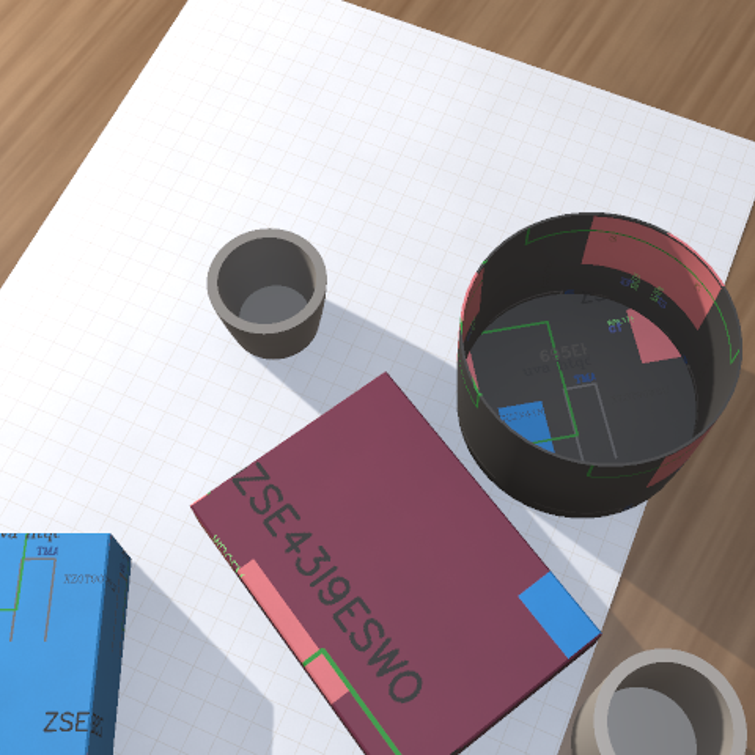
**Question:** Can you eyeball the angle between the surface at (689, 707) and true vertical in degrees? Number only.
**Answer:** 1

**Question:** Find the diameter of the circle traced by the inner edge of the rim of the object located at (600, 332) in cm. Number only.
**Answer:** 10.2

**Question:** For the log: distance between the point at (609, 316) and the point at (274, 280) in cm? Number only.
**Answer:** 14.6

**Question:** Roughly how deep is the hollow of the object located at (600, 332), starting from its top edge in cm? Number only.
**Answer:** 6.1

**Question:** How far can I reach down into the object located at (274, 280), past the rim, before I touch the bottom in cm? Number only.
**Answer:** 3.3

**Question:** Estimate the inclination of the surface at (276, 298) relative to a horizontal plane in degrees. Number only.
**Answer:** 0

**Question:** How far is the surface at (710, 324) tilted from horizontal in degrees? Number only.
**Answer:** 89

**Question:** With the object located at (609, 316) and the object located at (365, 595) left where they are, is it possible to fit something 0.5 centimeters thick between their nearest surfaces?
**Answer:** yes

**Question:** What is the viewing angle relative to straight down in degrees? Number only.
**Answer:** 24

